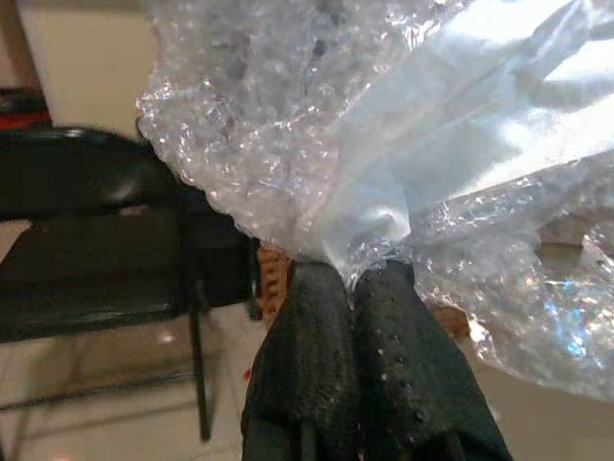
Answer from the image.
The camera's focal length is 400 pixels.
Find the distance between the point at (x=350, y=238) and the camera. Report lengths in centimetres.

9.2 cm.

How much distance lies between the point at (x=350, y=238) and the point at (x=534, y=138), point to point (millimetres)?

51 mm.

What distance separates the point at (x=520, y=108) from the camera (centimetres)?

9.5 cm.

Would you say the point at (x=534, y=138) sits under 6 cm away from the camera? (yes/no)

No.

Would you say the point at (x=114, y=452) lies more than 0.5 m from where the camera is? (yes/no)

Yes.

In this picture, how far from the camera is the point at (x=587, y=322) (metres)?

0.103 m.

